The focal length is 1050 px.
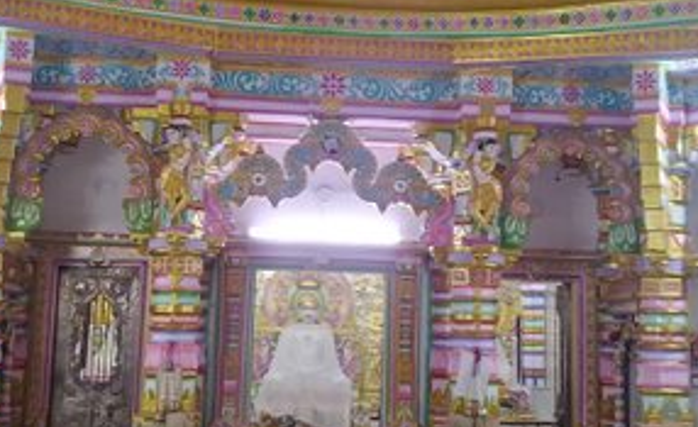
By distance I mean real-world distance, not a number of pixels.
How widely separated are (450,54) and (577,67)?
1.06 metres

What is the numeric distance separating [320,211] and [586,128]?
2431 millimetres

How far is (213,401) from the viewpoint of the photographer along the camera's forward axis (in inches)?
362

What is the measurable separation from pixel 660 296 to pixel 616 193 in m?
0.94

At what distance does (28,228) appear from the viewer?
859cm

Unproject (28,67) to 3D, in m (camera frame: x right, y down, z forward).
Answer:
(-2.52, -1.15, 8.25)

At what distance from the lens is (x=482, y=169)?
28.6 feet

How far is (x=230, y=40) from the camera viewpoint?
8.61m

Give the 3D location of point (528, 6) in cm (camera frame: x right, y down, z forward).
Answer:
(146, -168, 856)

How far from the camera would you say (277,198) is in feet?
29.1

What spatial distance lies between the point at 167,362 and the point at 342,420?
1.78m

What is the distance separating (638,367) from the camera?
8715mm

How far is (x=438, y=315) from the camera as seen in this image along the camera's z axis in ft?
30.4

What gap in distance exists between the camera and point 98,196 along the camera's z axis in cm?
937

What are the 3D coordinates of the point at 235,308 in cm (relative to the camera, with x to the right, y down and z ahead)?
(-100, 84, 925)

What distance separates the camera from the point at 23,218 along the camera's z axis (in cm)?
853

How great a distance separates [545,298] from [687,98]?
2.21m

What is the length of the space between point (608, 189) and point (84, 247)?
4.59 metres
